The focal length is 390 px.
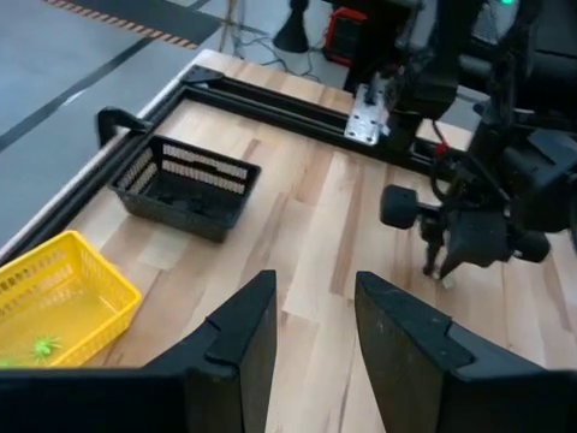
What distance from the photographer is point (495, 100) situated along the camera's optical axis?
36.1cm

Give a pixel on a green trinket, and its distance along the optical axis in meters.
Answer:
[42,349], 0.355 meters

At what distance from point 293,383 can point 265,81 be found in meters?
0.549

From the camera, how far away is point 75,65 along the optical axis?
2.133 m

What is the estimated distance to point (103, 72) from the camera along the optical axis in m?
2.137

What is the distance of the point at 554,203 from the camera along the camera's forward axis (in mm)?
316

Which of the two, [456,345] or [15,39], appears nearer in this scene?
[456,345]

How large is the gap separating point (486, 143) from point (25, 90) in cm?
222.8

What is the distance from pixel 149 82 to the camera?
2140 mm

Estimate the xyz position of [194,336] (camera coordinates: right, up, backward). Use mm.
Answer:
(-16, -21, -67)

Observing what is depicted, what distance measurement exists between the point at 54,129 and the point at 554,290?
6.451 ft

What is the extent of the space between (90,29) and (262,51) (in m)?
1.092

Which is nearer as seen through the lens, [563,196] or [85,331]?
[563,196]

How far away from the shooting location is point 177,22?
267.2cm

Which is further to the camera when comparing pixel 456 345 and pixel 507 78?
pixel 507 78

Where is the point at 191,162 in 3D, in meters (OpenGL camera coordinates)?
(-0.130, 0.071, -0.519)

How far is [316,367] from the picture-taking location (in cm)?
39.6

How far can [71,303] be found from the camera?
389mm
